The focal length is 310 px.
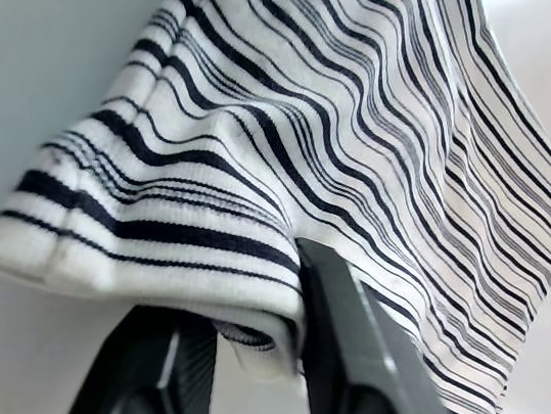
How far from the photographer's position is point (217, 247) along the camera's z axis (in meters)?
0.059

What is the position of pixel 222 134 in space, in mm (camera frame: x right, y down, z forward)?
(-13, -17, 76)

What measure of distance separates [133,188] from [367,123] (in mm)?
82

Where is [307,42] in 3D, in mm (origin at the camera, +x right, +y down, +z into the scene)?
(9, -50, 98)

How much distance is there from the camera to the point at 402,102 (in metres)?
0.123

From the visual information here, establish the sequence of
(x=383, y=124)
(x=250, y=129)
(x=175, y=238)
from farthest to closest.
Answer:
(x=383, y=124), (x=250, y=129), (x=175, y=238)

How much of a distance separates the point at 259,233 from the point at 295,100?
0.049 metres

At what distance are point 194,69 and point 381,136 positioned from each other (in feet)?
0.229

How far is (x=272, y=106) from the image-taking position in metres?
0.089

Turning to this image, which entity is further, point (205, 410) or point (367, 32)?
point (367, 32)

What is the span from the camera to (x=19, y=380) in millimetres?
73

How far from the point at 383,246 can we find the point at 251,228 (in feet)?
0.241

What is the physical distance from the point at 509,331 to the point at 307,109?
0.188 m

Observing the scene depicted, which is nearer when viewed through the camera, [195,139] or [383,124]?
[195,139]

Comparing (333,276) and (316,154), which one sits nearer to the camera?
(333,276)

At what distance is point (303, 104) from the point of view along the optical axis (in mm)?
96

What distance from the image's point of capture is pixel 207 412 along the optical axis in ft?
0.199

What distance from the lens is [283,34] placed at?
9.4 cm

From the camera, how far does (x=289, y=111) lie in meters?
0.092

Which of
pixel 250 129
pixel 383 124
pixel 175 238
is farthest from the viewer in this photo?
pixel 383 124

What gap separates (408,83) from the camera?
4.87 inches

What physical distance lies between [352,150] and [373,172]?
1.3 cm

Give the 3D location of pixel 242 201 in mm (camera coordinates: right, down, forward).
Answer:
(-7, -1, 68)
